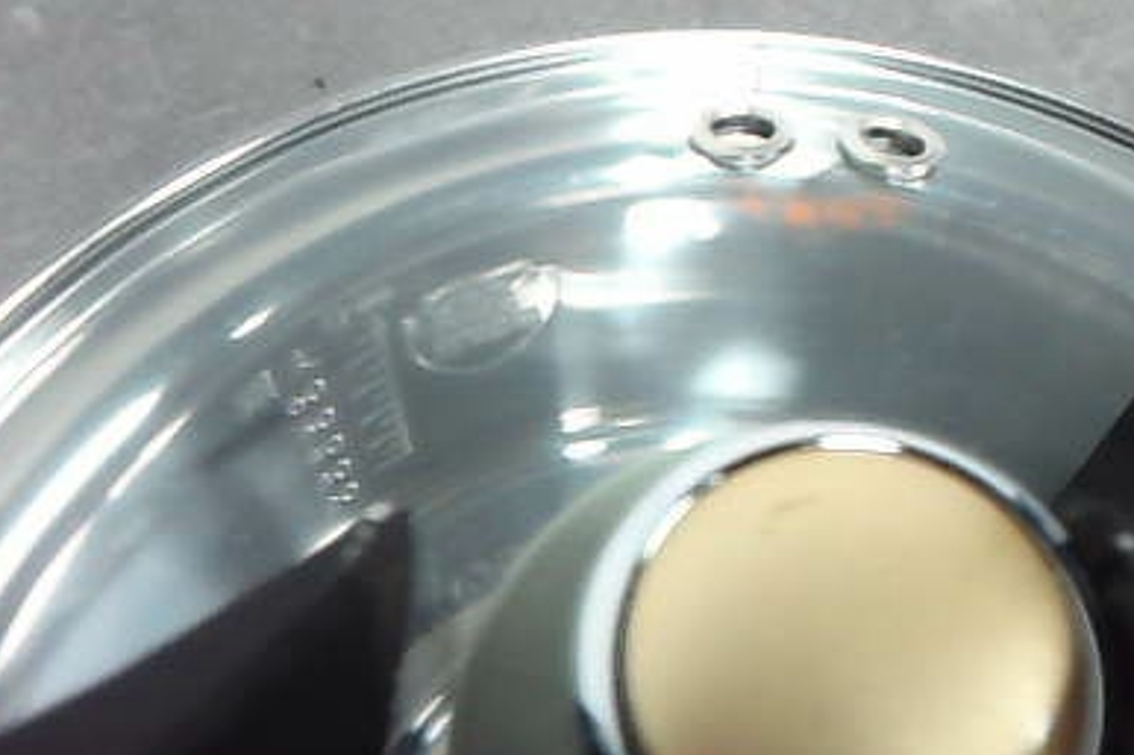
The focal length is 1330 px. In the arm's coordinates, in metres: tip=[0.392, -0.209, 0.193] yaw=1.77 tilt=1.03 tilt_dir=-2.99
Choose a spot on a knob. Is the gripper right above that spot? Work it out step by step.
Knob: pixel (856, 685)
Spot straight below the gripper: (735, 547)
Offset right in the picture ~ 0.008 m
Offset up in the picture ~ -0.020 m
Picture right, in the arm's axes = (cos(yaw), sin(yaw)) = (cos(1.77), sin(1.77)) = (-0.198, 0.980)
Picture up, in the arm's axes = (-sin(yaw), cos(yaw)) = (-0.980, -0.198)
Move = offset right * picture right + offset up * picture up = 0.008 * (-0.198, 0.980) + (-0.020) * (-0.980, -0.198) = (0.018, 0.012) m
Target = tip + move = (0.392, -0.209) + (0.018, 0.012) = (0.410, -0.197) m
Distance to move = sqrt(0.018**2 + 0.012**2) = 0.022 m
Lined up (within 0.02 m)? 0.022 >= 0.02, so no
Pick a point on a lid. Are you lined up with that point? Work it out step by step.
Lid: pixel (509, 362)
Spot straight below the gripper: (735, 547)
Offset right in the picture ~ -0.032 m
Offset up in the picture ~ 0.059 m
Picture right, in the arm's axes = (cos(yaw), sin(yaw)) = (cos(1.77), sin(1.77)) = (-0.198, 0.980)
Picture up, in the arm's axes = (-sin(yaw), cos(yaw)) = (-0.980, -0.198)
Move = offset right * picture right + offset up * picture up = -0.032 * (-0.198, 0.980) + 0.059 * (-0.980, -0.198) = (-0.051, -0.043) m
Target = tip + move = (0.392, -0.209) + (-0.051, -0.043) = (0.341, -0.252) m
Distance to move = sqrt((-0.051)**2 + (-0.043)**2) = 0.067 m
Lined up (within 0.02 m)? 0.067 >= 0.02, so no
